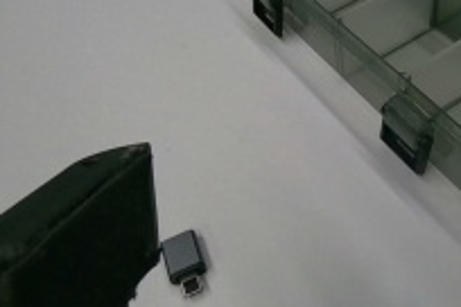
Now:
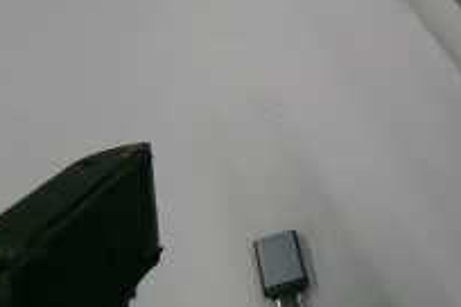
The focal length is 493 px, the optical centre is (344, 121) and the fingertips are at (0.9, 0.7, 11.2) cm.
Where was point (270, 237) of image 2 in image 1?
[175, 236]
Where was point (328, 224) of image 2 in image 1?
[219, 222]
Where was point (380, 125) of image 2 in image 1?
[259, 146]
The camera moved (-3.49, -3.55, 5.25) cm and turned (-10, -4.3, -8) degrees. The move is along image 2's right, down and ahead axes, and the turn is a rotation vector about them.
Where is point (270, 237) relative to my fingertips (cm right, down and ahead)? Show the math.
In image 1: (175, 236)
Lens distortion: small
With the camera's turn undone = (175, 236) rotated by (10, 4.3, 8) degrees = (211, 126)
Disparity in y = 126 − 237 = -111 px
Pixels from centre = 126 − 121 = 5 px
Depth = (focal length × move down − pixels from centre × move ahead) / disparity = (493 × (-3.55) − 5 × 5.25) / (-111) = (-1750.15 − 26.25) / (-111) = -1776.4 / (-111) = 16.0 cm
Right of the camera = (x − centre x) × depth / focal length = (270 − 344) × 16.0 / 493 = -2.4 cm
Down from the camera = (y − centre y) × depth / focal length = (237 − 121) × 16.0 / 493 = 3.8 cm
From the fingertips = (right, down, depth) − fingertips = (-2.4, 3.8, 16.0) − (0.9, 0.7, 11.2) = (-3.3, 3.1, 4.8) cm
Between the fingers? no
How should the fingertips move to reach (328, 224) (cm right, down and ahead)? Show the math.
In image 1: (219, 222)
Lens distortion: small
With the camera's turn undone = (219, 222) rotated by (10, 4.3, 8) degrees = (253, 119)
Disparity in y = 119 − 224 = -105 px
Pixels from centre = 119 − 121 = -2 px
Depth = (focal length × move down − pixels from centre × move ahead) / disparity = (493 × (-3.55) − (-2) × 5.25) / (-105) = (-1750.15 − (-10.5)) / (-105) = -1739.65 / (-105) = 16.6 cm
Right of the camera = (x − centre x) × depth / focal length = (328 − 344) × 16.6 / 493 = -0.5 cm
Down from the camera = (y − centre y) × depth / focal length = (224 − 121) × 16.6 / 493 = 3.5 cm
From the fingertips = (right, down, depth) − fingertips = (-0.5, 3.5, 16.6) − (0.9, 0.7, 11.2) = (-1.4, 2.8, 5.4) cm
Between the fingers? no
